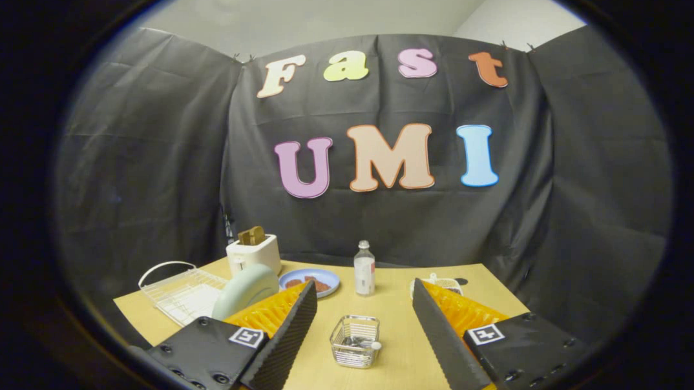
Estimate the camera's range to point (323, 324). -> about 421 mm
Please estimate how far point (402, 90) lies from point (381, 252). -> about 914 mm
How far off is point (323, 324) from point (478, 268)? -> about 642 mm
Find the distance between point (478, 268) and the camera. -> about 681 mm
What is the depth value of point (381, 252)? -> about 967 mm
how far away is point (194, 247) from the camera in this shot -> about 811 mm
